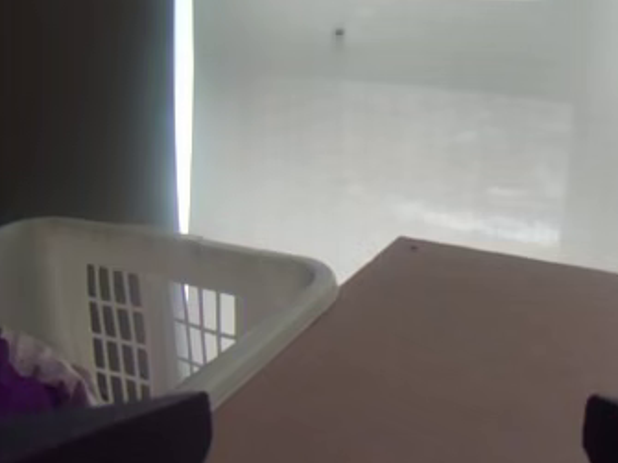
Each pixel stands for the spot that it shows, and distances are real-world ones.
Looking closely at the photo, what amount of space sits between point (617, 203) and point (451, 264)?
0.741 feet

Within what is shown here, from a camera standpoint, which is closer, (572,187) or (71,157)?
(572,187)

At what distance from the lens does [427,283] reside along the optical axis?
0.49 meters

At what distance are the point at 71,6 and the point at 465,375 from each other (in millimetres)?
857

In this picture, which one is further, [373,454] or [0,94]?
[0,94]

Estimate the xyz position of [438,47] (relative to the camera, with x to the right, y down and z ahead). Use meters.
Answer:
(0.137, -0.202, 0.663)

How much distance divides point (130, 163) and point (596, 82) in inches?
26.03

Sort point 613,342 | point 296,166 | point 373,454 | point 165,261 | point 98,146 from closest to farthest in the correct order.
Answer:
point 373,454
point 613,342
point 165,261
point 296,166
point 98,146

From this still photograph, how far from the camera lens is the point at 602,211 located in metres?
0.62

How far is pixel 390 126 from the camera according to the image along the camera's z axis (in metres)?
0.71

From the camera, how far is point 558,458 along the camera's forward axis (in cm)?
28.6

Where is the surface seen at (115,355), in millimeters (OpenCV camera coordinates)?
(-209, 129, 649)

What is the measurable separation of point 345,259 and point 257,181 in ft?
0.51

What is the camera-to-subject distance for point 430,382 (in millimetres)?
360

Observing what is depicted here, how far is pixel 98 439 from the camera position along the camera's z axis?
0.07 m

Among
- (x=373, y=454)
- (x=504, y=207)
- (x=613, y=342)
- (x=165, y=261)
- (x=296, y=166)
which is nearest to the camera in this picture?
(x=373, y=454)

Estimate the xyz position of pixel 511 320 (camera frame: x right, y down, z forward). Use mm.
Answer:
(143, 63, 431)

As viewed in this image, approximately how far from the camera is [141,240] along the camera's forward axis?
1.955ft

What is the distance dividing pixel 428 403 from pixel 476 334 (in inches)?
3.56

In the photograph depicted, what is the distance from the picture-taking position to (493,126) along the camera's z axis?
657mm

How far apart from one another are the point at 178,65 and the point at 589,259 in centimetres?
58.2

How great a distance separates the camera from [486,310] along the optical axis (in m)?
0.45
